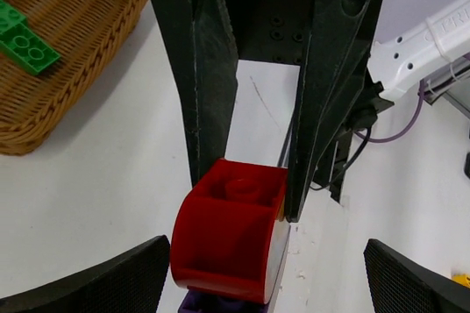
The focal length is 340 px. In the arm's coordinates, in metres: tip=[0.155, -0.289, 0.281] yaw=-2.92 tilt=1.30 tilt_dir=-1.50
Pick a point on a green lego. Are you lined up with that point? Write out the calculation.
Green lego: at (22, 46)
Spot straight below the gripper: (265, 244)
Offset right in the picture ~ -0.176 m
Offset up in the picture ~ 0.245 m
Picture right, in the arm's axes = (cos(yaw), sin(yaw)) = (cos(-2.92), sin(-2.92)) = (-0.976, -0.220)
Picture up, in the arm's axes = (-sin(yaw), cos(yaw)) = (0.220, -0.976)
Move = offset right * picture right + offset up * picture up = -0.176 * (-0.976, -0.220) + 0.245 * (0.220, -0.976) = (0.226, -0.200) m
Goal = tip + move = (0.155, -0.289) + (0.226, -0.200) = (0.381, -0.489) m
Length of the move = sqrt(0.226**2 + (-0.200)**2) = 0.302 m
Lined up (within 0.02 m)? 0.302 >= 0.02, so no
